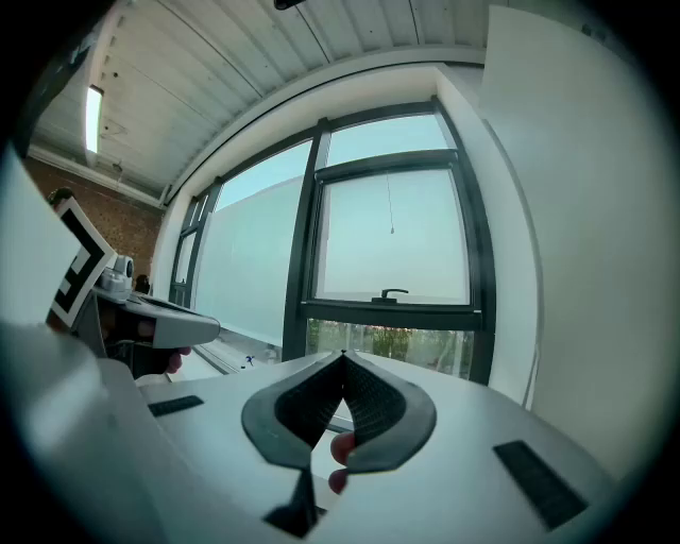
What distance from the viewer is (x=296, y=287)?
81.9 cm

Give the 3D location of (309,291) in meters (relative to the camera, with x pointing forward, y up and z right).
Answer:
(0.852, -0.102, -0.177)

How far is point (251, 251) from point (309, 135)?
45.51 inches

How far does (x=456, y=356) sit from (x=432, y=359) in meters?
0.116

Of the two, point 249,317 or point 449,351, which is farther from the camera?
point 249,317

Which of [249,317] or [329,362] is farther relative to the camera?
[249,317]

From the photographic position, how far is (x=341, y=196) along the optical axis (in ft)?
3.153

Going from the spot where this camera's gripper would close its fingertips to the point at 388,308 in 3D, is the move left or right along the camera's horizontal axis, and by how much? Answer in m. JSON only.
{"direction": "right", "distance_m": 0.206}

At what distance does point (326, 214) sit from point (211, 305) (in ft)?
4.759

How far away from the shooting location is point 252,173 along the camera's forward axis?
1.467 m

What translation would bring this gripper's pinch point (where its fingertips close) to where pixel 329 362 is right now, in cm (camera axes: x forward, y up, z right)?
(-1.0, -0.6, -0.1)

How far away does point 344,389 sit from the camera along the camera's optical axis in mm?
100

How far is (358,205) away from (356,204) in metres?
0.016

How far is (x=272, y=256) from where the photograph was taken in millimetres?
1070

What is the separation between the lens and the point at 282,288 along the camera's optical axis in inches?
38.89

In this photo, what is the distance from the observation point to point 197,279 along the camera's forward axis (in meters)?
1.583

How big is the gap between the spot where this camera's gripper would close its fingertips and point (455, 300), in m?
0.749

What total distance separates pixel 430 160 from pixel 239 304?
1625 mm

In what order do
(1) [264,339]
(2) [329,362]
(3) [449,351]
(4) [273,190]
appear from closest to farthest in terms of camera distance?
(2) [329,362]
(3) [449,351]
(1) [264,339]
(4) [273,190]

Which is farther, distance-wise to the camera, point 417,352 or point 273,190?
point 273,190

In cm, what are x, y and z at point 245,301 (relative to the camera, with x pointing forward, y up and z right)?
(112.5, -22.0, -74.8)

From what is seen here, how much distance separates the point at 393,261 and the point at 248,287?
1.062 metres

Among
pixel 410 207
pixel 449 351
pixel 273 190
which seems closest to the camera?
pixel 449 351

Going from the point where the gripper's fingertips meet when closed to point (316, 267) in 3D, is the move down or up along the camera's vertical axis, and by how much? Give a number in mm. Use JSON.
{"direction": "up", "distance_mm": 85}

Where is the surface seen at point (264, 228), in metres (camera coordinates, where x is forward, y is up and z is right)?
(1.165, 0.347, -0.617)

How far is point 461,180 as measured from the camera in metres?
0.626

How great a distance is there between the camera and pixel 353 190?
937 mm
